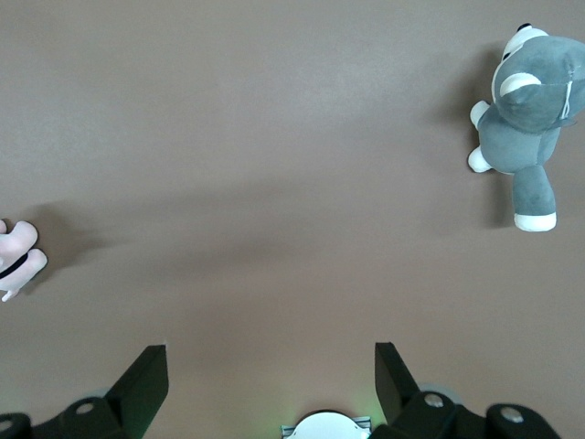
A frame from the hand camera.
If you want to line up with the toy at column 539, row 77, is it a left or a right move?
A. left
B. right
B.
how far do the fingers have to go forward to get to the toy at column 539, row 77
A. 0.595 m
B. 0.400 m
C. 0.269 m
D. 0.886 m
C.
Hand frame: the toy at column 539, row 77's up/down offset from the tool axis?
A. up by 0.198 m
B. down by 0.198 m
A.
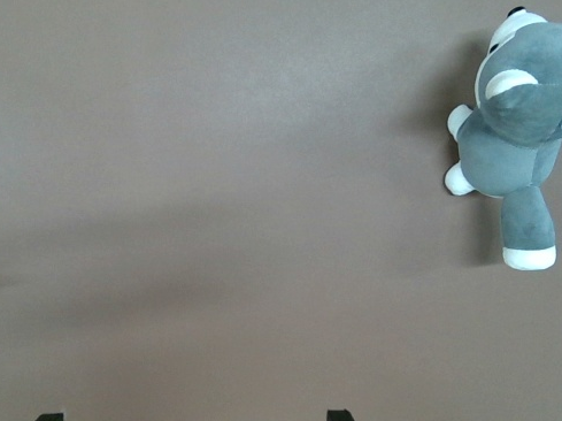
If you want to line up with the toy at column 533, row 79, is it a left or a right move?
A. right
B. left
A.
how far do the fingers have to go forward to get to the toy at column 533, row 79
A. 0.138 m
B. 0.266 m
C. 0.037 m
D. 0.071 m
B.
Hand frame: the toy at column 533, row 79's up/down offset from the tool axis?
A. down by 0.194 m
B. up by 0.194 m
B.
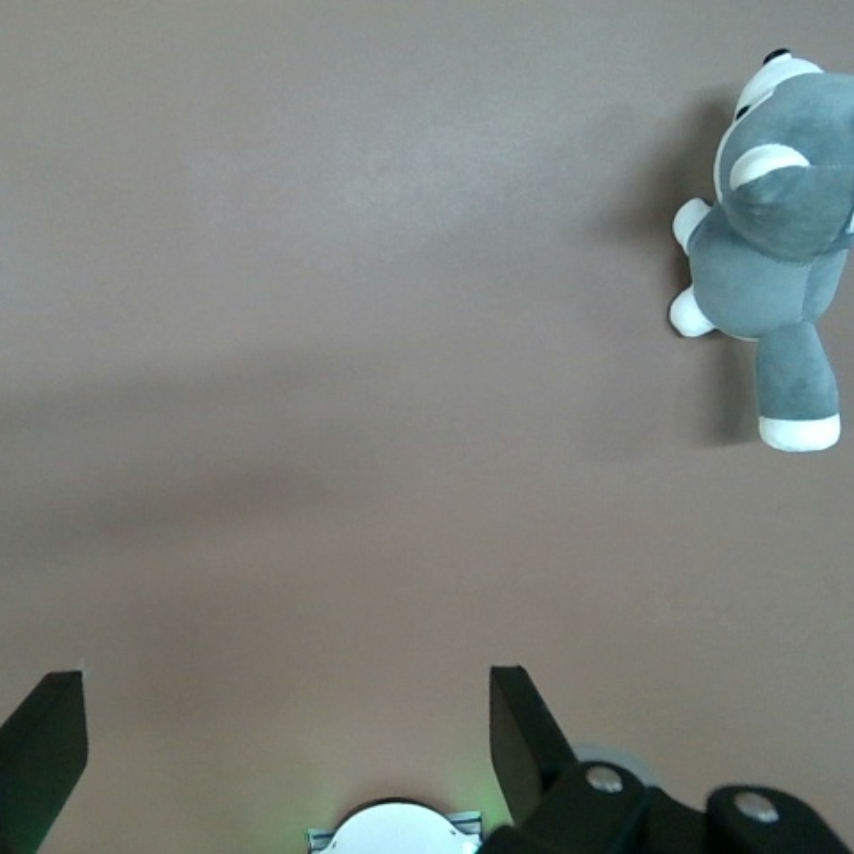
If you want to line up with the toy at column 805, row 169, is it a left or a right move?
A. right
B. left
A.
how far do the fingers have to go forward to get to the toy at column 805, row 169
A. 0.164 m
B. 0.730 m
C. 0.444 m
D. 0.270 m
D.
Hand frame: the toy at column 805, row 169's up/down offset from the tool axis?
A. up by 0.187 m
B. down by 0.187 m
A.
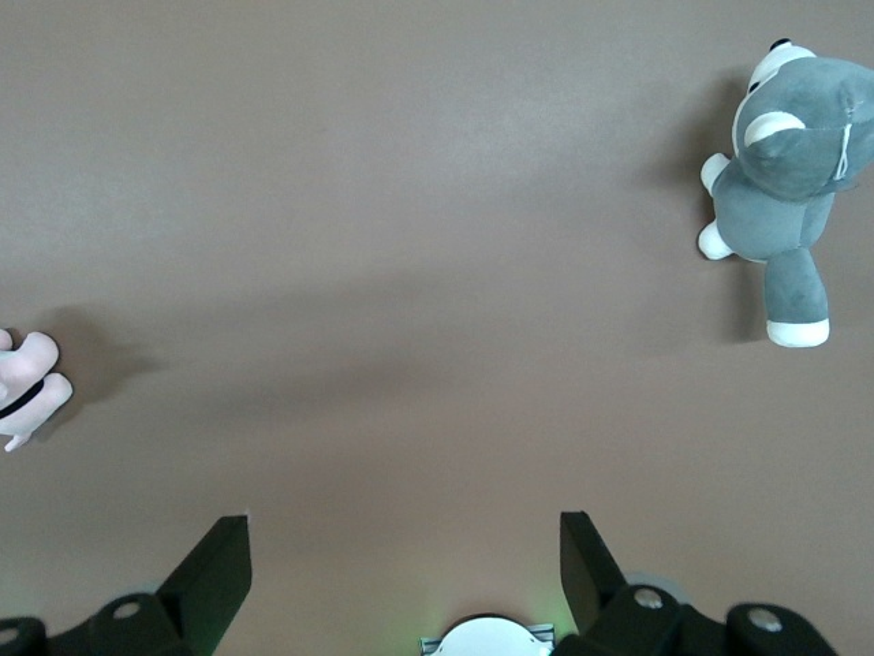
If you want to line up with the toy at column 802, row 130, is it a left or a right move?
A. left
B. right
B.
how far do the fingers have to go forward to get to the toy at column 802, row 130
A. 0.486 m
B. 0.271 m
C. 0.151 m
D. 0.084 m
B.
Hand frame: the toy at column 802, row 130's up/down offset from the tool axis?
A. up by 0.187 m
B. down by 0.187 m
A.
